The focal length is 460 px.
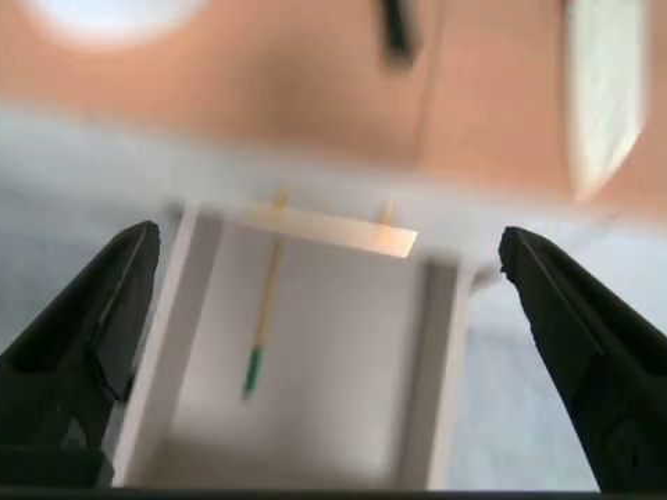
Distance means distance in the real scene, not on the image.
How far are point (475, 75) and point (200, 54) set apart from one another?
6.67 inches

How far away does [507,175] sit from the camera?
26.9 centimetres

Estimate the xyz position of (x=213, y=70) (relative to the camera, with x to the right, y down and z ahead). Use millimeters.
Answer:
(-74, -110, 271)

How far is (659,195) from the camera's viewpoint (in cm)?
27.5

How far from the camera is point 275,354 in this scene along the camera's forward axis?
2.016ft

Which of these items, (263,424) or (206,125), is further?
(263,424)

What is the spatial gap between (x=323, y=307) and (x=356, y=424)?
16.0cm

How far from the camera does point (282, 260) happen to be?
2.089 feet

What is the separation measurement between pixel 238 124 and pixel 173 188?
11.8cm

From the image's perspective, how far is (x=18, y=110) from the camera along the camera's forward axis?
0.258 meters

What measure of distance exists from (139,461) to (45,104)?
414 millimetres

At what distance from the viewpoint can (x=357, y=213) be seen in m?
0.340

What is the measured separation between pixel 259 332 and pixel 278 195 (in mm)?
332

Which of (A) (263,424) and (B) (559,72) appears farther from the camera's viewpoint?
(A) (263,424)

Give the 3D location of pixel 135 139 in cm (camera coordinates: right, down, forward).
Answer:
(-12.2, -6.8, 27.0)

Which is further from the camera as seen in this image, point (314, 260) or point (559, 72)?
point (314, 260)

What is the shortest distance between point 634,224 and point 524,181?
6.7 centimetres

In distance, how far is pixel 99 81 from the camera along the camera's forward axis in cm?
26.4

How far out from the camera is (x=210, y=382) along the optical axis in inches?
23.78

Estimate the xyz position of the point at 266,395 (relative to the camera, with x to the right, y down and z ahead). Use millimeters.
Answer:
(-92, 195, 606)

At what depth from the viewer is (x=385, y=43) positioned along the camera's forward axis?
284mm

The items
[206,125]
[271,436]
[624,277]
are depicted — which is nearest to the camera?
[206,125]

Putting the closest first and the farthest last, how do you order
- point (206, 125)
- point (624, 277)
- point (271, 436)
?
1. point (206, 125)
2. point (624, 277)
3. point (271, 436)
